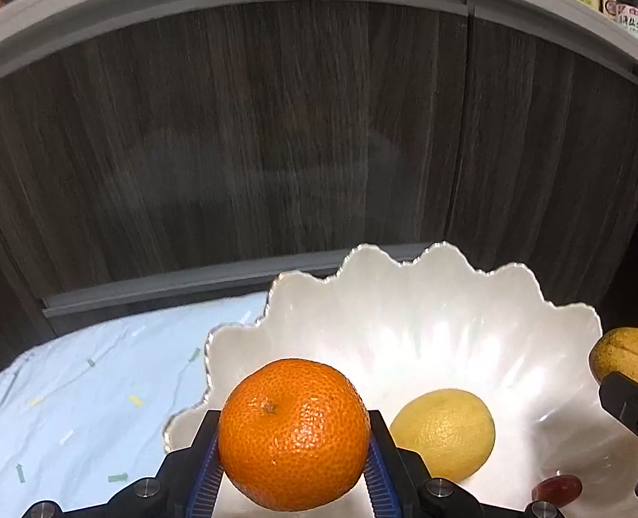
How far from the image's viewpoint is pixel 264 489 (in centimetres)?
7.9

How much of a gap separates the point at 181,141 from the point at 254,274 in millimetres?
184

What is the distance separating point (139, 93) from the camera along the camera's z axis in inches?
12.29

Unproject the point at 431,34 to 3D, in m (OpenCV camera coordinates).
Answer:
(0.123, -0.250, 0.329)

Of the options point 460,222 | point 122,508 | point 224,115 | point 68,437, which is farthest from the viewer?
point 460,222

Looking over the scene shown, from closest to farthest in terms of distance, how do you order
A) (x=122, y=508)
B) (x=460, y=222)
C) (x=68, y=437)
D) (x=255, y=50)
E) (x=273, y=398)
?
(x=122, y=508), (x=273, y=398), (x=68, y=437), (x=255, y=50), (x=460, y=222)

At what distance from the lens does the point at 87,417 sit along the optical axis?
21.0 cm

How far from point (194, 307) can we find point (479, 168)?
37.8 cm

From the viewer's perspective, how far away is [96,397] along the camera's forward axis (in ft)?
0.741

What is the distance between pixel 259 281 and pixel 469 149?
1.020ft

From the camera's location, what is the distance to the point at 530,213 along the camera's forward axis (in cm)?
48.3

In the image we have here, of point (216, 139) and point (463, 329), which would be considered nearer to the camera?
point (463, 329)

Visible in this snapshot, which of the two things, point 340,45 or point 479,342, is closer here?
point 479,342

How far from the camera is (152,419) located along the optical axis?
0.705ft

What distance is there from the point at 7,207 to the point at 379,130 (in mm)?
454

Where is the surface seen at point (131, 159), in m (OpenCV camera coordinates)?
(-0.198, -0.117, 0.348)

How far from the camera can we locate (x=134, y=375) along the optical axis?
0.246 m

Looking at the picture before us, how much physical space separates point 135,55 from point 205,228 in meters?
0.219

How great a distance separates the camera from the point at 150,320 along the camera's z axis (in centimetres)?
29.7

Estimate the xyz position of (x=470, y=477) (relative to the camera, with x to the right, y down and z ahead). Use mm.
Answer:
(95, 126, 176)

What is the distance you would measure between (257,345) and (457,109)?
0.353m

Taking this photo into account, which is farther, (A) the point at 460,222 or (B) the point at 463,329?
(A) the point at 460,222

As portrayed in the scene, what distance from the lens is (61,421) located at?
0.669ft
